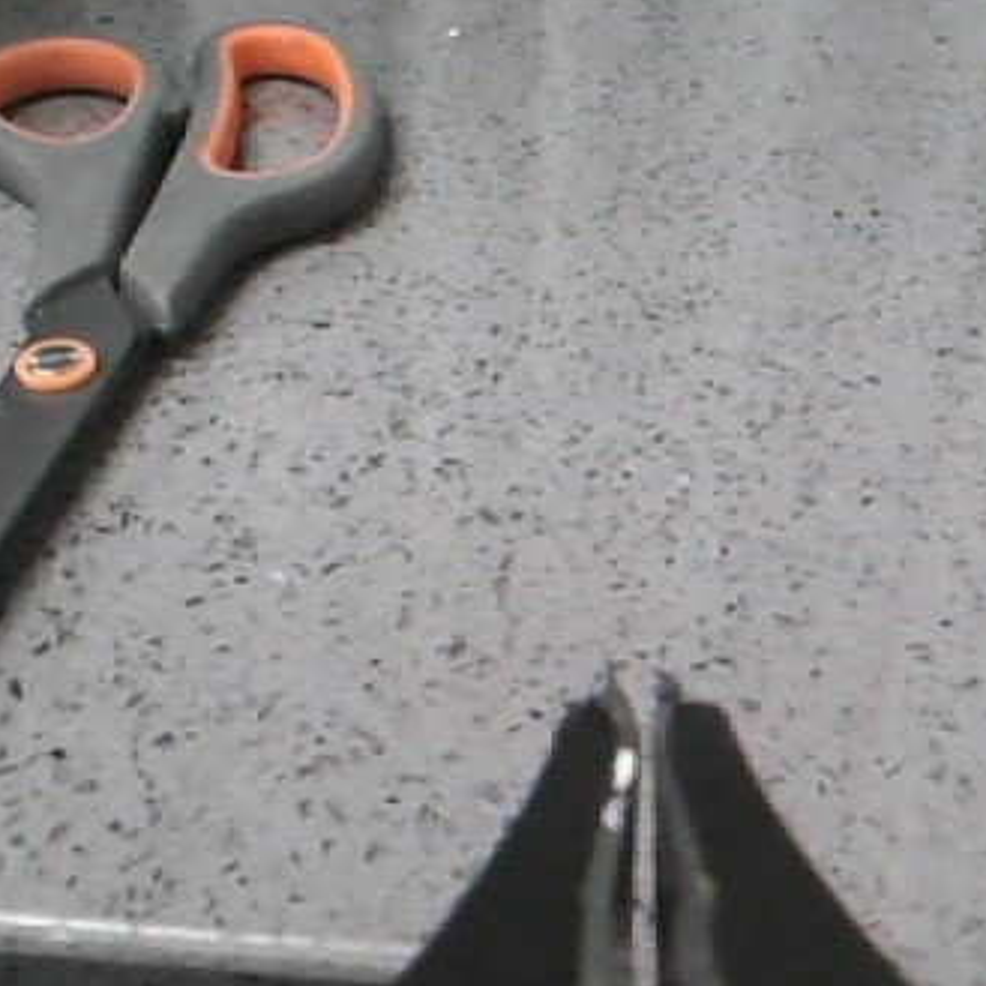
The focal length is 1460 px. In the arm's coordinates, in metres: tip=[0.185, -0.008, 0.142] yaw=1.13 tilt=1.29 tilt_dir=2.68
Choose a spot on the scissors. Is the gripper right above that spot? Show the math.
Scissors: at (73, 310)
Spot straight below the gripper: (654, 970)
Offset right in the picture ~ -0.075 m
Offset up in the picture ~ 0.091 m
Picture right, in the arm's axes = (cos(yaw), sin(yaw)) = (cos(1.13), sin(1.13)) = (0.427, 0.904)
Picture up, in the arm's axes = (-sin(yaw), cos(yaw)) = (-0.904, 0.427)
Move = offset right * picture right + offset up * picture up = -0.075 * (0.427, 0.904) + 0.091 * (-0.904, 0.427) = (-0.114, -0.029) m
Goal = tip + move = (0.185, -0.008) + (-0.114, -0.029) = (0.071, -0.037) m
Length of the move = sqrt((-0.114)**2 + (-0.029)**2) = 0.118 m
Lined up (within 0.02 m)? 0.118 >= 0.02, so no
